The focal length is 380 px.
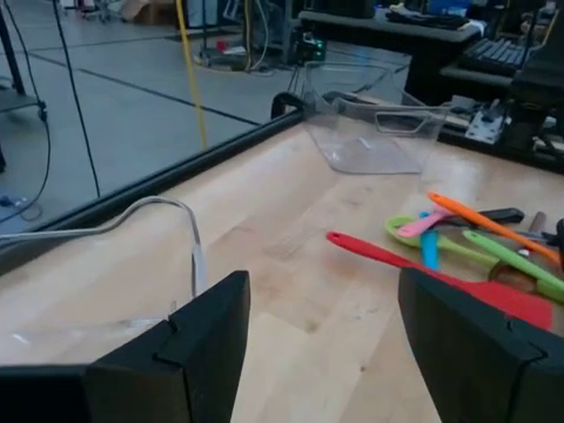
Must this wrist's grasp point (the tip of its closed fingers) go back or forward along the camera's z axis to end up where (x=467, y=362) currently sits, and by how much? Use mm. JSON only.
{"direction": "back", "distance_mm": 37}

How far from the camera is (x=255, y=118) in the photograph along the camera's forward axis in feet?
10.757

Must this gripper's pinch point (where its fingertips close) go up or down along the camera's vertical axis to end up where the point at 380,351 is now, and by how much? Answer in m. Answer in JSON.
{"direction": "down", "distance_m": 0.090}

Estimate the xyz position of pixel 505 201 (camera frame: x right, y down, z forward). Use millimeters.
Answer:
(313, -14, 525)

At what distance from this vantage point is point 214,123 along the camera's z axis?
307.3 centimetres

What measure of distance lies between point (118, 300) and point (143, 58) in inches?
197.54

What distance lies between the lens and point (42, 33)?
16.045 feet

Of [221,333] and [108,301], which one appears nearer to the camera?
[221,333]

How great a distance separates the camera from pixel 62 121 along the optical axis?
2.880 meters

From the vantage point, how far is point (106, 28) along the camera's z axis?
5.783 metres

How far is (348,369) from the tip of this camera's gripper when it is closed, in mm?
201

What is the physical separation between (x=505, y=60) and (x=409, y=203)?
72.4 cm

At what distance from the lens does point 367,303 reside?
0.340 metres

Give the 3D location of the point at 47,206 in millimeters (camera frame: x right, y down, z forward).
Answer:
(-1185, -26, 1923)

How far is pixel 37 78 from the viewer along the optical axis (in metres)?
3.728

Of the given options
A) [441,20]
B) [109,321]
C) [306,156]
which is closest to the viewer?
[109,321]

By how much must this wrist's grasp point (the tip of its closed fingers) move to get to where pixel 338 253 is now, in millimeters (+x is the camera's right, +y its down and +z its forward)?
(48, 24, 289)

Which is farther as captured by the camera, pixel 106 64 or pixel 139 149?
pixel 106 64

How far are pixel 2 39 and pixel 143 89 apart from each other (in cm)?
118.1

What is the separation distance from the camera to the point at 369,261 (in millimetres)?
390

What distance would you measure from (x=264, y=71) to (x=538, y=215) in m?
4.525

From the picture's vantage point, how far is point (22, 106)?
273.5 cm

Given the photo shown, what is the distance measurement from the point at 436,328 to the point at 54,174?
99.61 inches

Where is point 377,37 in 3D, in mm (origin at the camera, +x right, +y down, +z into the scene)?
(262, -477, 1037)

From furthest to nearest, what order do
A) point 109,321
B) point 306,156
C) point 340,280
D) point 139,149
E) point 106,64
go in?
point 106,64, point 139,149, point 306,156, point 340,280, point 109,321

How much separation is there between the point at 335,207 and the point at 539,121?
428mm
